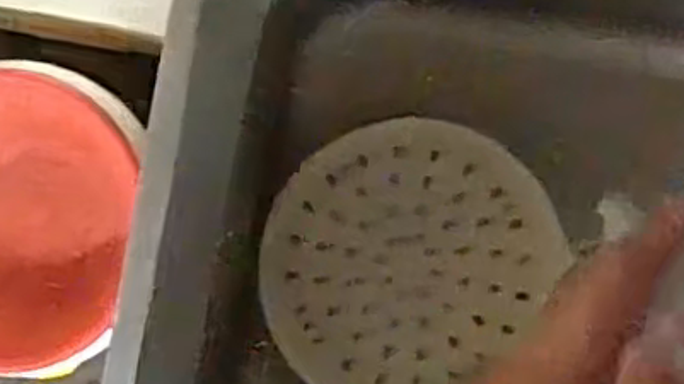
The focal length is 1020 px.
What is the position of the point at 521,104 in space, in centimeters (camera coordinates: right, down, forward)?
(13.5, -6.6, 79.2)

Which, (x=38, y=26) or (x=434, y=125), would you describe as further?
(x=38, y=26)

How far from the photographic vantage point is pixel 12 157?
1.23 m

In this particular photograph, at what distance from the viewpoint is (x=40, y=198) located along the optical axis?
127.5 centimetres

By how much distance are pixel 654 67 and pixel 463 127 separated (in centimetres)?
14.2

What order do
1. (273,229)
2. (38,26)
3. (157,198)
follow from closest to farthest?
(157,198) < (273,229) < (38,26)

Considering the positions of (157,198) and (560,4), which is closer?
(157,198)

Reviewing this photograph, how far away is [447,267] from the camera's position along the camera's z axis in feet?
2.60

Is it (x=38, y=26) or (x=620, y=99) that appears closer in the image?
(x=620, y=99)

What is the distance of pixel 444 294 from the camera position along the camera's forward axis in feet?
2.59

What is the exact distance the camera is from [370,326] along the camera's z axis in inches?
30.66

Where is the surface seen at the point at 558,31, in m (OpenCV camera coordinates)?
(0.160, -0.119, 0.776)

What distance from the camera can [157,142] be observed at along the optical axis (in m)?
0.60

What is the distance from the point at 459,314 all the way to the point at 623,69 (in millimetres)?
218

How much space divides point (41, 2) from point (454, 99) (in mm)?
846

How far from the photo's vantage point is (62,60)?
1507 millimetres

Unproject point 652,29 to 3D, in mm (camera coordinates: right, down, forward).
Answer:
(222, -117, 760)

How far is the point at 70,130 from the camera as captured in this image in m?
1.29

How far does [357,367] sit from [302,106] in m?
0.20

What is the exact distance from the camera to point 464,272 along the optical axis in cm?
79.2

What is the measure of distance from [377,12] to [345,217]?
154 millimetres

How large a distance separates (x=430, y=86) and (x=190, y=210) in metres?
0.25

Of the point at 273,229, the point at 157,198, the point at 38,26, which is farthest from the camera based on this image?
the point at 38,26
